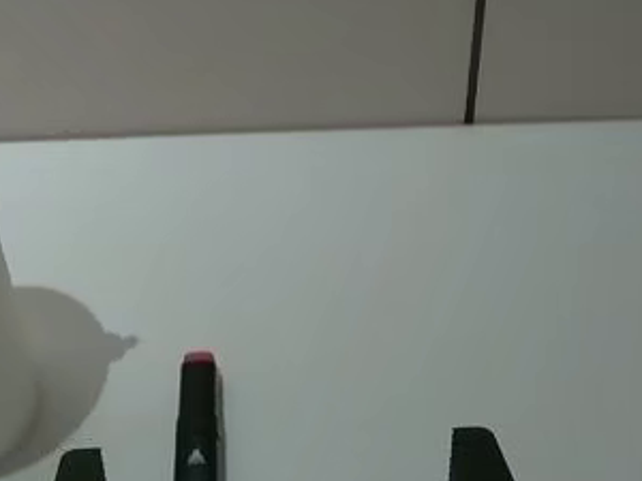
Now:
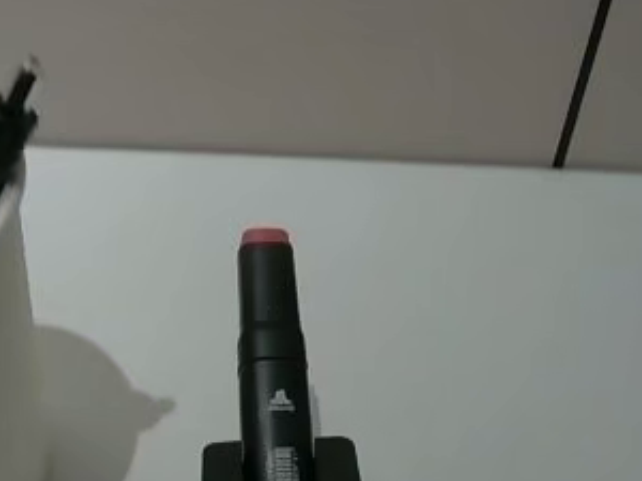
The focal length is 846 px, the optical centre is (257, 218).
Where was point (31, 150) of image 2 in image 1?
[10, 145]
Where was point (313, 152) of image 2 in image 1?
[257, 127]
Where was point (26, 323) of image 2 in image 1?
[3, 281]
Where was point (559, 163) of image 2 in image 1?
[469, 119]
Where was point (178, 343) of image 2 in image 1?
[141, 292]
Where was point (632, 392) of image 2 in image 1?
[513, 309]
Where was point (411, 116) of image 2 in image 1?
[335, 90]
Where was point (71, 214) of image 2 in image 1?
[54, 194]
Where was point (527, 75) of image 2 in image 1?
[427, 49]
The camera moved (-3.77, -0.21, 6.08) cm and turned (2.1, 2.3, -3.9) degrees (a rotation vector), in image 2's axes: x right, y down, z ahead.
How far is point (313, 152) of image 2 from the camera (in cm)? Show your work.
Match in image 1: (257, 127)
Lens distortion: small
With the camera's turn undone = (257, 127) rotated by (-2.1, -2.3, 3.9) degrees = (228, 157)
Shift in x = 228 - 313 = -85 px
Pixels from centre = 228 - 257 = -29 px
Depth = (focal length × move right - pixels from centre × move ahead) / shift = (846 × (-3.77) - (-29) × 6.08) / (-85) = (-3189.42 - (-176.32)) / (-85) = -3013.1 / (-85) = 35.4 cm
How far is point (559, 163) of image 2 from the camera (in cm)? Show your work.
Match in image 1: (469, 119)
Lens distortion: small
With the camera's turn undone = (469, 119) rotated by (-2.1, -2.3, 3.9) degrees = (438, 164)
Shift in x = 438 - 559 = -121 px
Pixels from centre = 438 - 257 = 181 px
Depth = (focal length × move right - pixels from centre × move ahead) / shift = (846 × (-3.77) - 181 × 6.08) / (-121) = (-3189.42 - 1100.48) / (-121) = -4289.9 / (-121) = 35.5 cm
